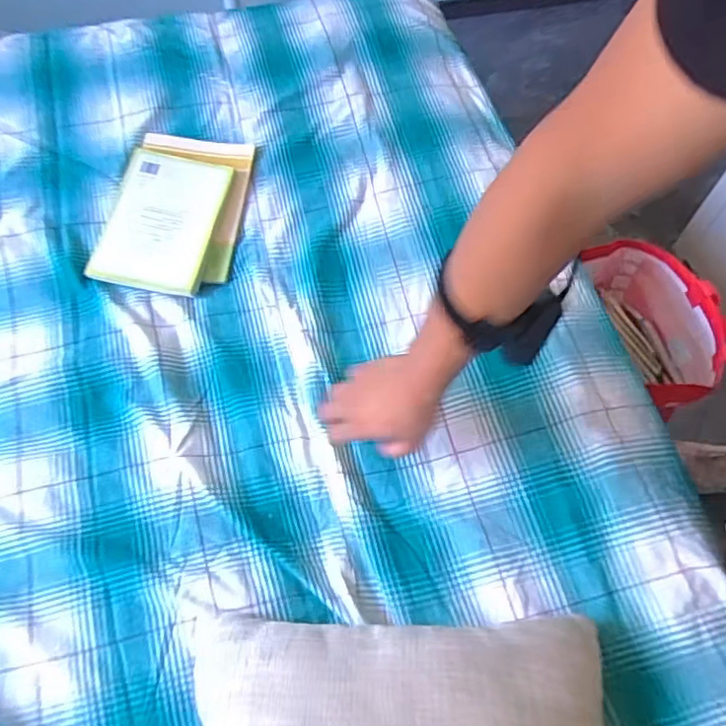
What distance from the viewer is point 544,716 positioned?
0.482 metres

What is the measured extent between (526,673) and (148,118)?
32.12 inches

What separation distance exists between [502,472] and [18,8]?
1.371 meters

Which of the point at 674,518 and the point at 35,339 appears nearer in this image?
the point at 674,518

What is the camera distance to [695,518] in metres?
0.618

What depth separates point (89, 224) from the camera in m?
0.791

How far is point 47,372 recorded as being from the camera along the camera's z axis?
71.9cm

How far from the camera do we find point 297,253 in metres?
0.793

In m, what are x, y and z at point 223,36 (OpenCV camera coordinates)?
(-0.202, -0.474, 0.895)

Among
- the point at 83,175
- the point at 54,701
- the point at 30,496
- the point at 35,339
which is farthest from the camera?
the point at 83,175

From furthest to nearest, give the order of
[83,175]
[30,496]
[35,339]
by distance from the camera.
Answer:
[83,175] → [35,339] → [30,496]

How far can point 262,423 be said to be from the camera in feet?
2.293

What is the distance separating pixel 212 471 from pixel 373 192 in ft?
1.366

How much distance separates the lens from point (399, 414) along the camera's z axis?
54.8 centimetres

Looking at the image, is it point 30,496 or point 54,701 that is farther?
point 30,496

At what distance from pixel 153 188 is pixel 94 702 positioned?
0.592 m

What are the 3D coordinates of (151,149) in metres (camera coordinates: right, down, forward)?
(-0.281, -0.284, 0.820)

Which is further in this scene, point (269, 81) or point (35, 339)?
point (269, 81)

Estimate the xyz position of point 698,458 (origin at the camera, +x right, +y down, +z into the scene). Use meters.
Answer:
(0.569, 0.161, 1.038)

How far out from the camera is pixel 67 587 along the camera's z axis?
2.010 ft

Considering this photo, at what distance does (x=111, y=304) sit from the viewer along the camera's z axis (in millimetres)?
749

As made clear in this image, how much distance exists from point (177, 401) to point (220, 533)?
0.524ft

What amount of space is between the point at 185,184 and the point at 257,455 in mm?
378
